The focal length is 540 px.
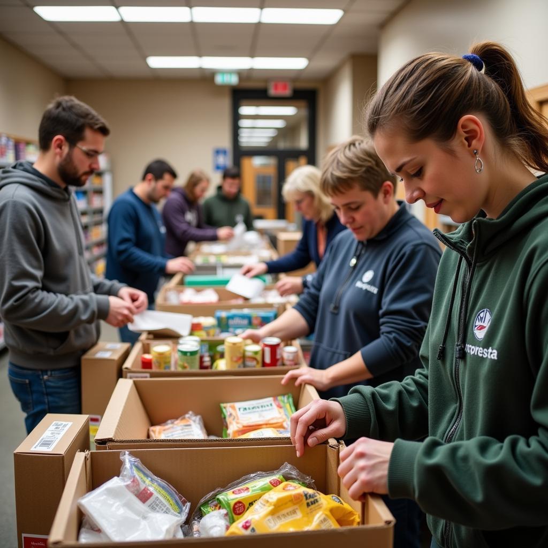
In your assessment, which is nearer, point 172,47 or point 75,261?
point 75,261

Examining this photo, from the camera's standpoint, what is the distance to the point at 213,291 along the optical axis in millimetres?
3338

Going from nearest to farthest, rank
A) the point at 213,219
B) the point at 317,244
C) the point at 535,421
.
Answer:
the point at 535,421
the point at 317,244
the point at 213,219

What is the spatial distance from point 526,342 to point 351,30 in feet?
21.4

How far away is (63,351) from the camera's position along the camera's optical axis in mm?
2078

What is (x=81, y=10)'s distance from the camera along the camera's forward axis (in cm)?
572

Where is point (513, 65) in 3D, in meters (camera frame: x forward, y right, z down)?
(1.04, 0.46, -0.40)

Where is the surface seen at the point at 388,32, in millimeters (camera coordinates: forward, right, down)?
(6270, 1339, -2831)

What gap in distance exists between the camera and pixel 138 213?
3736mm

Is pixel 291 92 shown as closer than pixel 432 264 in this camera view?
No

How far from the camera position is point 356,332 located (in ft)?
6.15

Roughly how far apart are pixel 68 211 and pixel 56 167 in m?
0.19

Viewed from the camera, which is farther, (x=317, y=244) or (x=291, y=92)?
(x=291, y=92)

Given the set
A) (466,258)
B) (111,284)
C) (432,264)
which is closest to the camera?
(466,258)

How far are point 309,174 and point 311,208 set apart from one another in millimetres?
253

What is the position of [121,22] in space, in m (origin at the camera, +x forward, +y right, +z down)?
(6.14, -1.75, -2.88)

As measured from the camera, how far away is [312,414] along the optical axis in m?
1.20

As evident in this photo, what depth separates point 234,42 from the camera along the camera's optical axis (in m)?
7.04

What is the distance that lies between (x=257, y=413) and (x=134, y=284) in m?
2.39

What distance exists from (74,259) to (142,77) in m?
8.35

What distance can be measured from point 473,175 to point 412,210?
17.1 ft

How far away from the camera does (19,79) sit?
7.48 m

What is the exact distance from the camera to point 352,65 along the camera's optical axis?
7812 mm
